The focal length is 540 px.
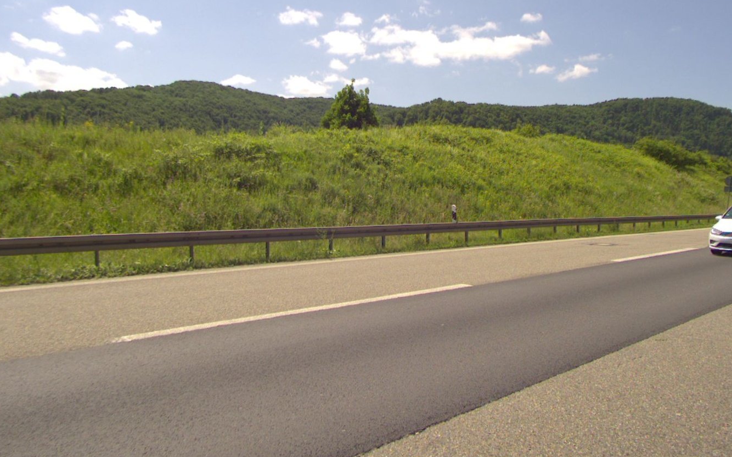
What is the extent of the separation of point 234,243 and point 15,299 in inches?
264

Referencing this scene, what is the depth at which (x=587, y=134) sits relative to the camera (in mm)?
50187

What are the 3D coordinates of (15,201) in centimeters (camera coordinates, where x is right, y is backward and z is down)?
(-844, -1283, -62)

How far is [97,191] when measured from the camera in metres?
14.8

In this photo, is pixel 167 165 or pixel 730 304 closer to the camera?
pixel 730 304

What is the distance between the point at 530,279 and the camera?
1028 cm

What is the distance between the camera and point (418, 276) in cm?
1050

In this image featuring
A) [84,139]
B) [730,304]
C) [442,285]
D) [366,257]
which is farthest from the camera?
[84,139]

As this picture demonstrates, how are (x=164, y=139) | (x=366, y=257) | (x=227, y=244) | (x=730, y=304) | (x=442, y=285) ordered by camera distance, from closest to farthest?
1. (x=730, y=304)
2. (x=442, y=285)
3. (x=227, y=244)
4. (x=366, y=257)
5. (x=164, y=139)

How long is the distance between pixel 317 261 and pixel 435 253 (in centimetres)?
371

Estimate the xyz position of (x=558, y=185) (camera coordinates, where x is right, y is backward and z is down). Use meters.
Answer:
(11.07, -31.73, -2.41)

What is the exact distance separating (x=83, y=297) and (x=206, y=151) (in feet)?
32.9

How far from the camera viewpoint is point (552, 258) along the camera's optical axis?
13822 millimetres

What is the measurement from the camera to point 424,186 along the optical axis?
2381 centimetres

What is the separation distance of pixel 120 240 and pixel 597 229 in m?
20.5

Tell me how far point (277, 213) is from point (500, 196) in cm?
1333

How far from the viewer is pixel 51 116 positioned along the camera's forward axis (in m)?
17.9

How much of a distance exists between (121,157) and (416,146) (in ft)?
49.2

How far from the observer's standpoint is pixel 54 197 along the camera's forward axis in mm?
13704

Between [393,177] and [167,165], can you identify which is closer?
[167,165]

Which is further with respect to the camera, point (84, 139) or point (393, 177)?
point (393, 177)

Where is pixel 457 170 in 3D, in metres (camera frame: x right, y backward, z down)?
(4.36, -26.16, -2.69)

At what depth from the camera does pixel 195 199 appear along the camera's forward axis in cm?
1582
